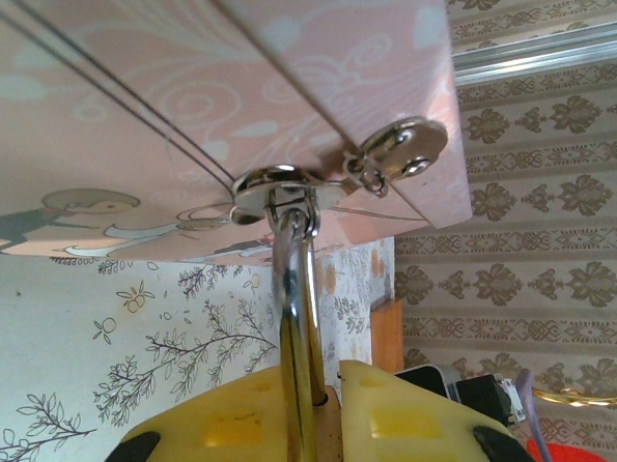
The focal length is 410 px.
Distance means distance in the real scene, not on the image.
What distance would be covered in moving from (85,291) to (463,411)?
0.127 meters

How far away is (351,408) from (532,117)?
0.762 meters

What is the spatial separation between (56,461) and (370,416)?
0.116 m

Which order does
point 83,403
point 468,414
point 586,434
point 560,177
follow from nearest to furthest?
point 468,414 → point 83,403 → point 586,434 → point 560,177

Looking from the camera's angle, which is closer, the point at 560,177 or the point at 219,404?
the point at 219,404

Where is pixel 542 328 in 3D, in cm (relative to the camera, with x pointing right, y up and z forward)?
(35.7, -15.0, 60.9)

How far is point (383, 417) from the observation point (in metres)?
0.071

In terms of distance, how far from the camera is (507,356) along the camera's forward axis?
0.617 metres

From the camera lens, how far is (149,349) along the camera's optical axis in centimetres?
16.6

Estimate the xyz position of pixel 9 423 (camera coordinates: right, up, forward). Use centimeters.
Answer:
(-8.6, -5.6, 11.5)

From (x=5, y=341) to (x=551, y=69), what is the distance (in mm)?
831

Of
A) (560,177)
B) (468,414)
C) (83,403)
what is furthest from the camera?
(560,177)

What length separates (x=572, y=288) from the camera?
0.607m

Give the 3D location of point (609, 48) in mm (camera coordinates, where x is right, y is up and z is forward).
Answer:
(490, 298, 656)

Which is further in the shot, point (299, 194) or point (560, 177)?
point (560, 177)

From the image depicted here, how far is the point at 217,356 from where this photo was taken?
208 mm

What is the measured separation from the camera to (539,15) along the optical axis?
0.639 m

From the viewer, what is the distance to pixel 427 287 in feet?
2.261

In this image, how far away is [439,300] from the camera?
0.676m

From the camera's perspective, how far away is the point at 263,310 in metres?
0.257

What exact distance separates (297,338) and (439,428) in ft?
0.094

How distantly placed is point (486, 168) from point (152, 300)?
26.15 inches
